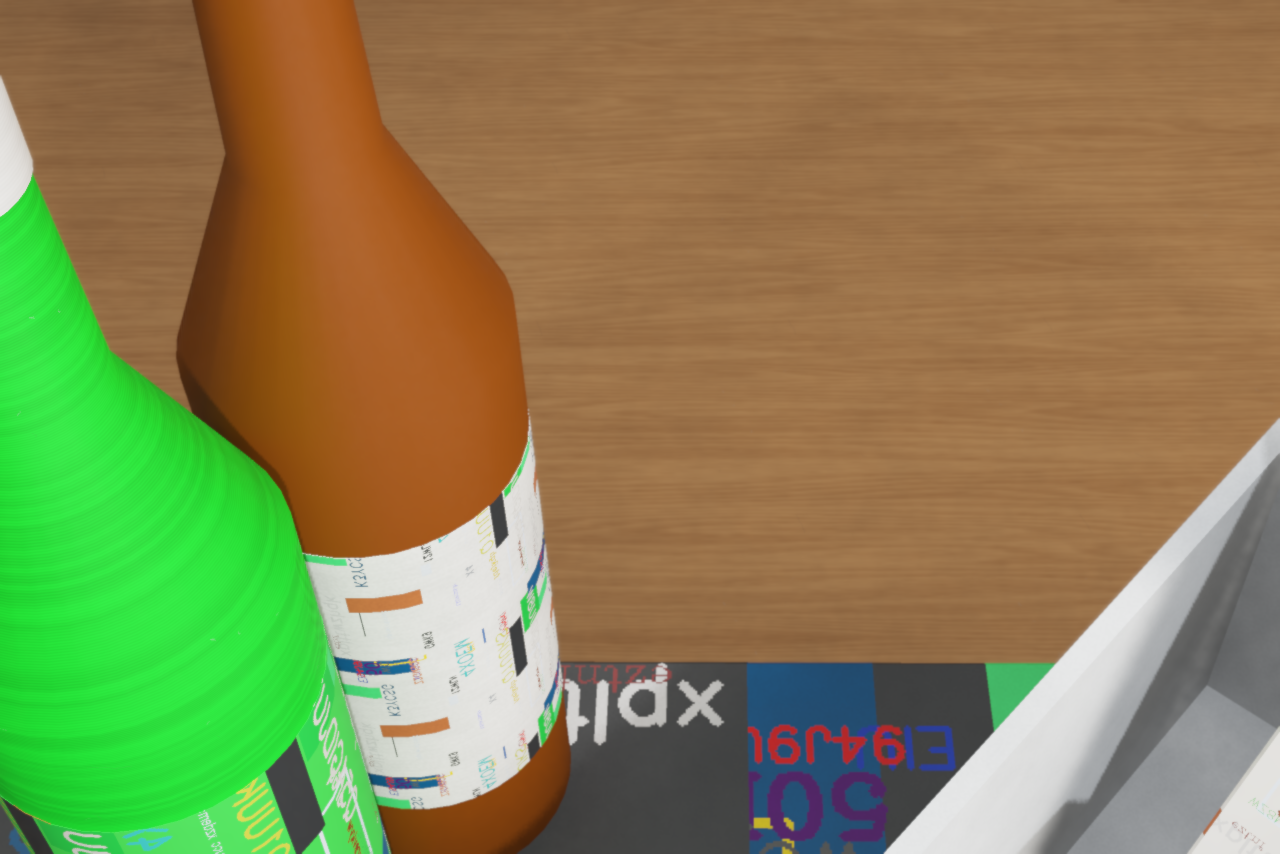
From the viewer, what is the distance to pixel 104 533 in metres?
0.302

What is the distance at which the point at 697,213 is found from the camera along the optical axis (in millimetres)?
1707

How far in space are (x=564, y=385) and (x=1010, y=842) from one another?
1147 mm

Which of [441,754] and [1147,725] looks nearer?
[441,754]

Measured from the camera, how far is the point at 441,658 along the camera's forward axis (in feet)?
1.376

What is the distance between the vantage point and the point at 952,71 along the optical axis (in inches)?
72.81

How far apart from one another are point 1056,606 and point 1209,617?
91.4 cm

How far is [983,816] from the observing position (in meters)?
0.390

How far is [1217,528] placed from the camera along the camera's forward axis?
1.396 ft

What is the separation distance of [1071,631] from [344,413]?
108.6 centimetres

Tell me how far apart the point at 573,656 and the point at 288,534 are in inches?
40.31

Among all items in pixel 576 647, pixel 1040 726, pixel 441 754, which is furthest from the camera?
pixel 576 647

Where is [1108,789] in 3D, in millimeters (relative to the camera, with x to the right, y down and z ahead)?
(134, 103, 490)

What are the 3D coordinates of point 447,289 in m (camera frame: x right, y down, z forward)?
(-0.040, -0.029, 0.360)

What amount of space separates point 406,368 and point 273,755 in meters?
0.083

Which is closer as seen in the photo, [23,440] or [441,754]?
[23,440]

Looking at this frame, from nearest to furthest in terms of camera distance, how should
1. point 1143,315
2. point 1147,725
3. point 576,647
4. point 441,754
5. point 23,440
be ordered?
point 23,440, point 441,754, point 1147,725, point 576,647, point 1143,315

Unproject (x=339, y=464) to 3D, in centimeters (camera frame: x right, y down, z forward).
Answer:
(-6.3, 0.8, 36.2)

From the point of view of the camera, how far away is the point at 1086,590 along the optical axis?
137.8cm

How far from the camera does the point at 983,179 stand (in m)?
1.726

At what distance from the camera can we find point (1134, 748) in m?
0.489

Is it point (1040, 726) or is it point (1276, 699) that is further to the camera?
point (1276, 699)

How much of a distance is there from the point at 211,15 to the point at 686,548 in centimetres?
113.0
